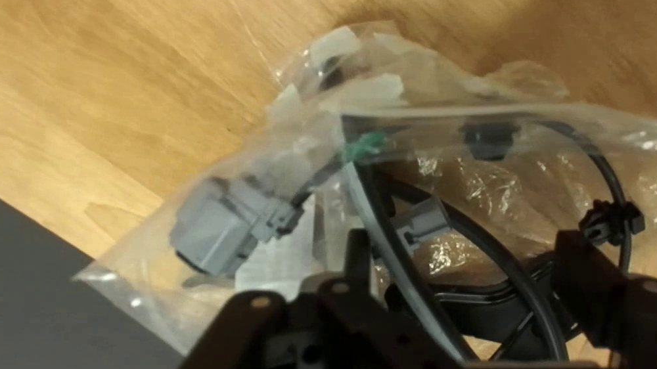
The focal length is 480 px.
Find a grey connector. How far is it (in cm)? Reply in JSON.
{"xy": [421, 223], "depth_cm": 19.2}
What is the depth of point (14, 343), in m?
0.34
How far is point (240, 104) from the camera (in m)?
0.22
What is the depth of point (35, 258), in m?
0.29
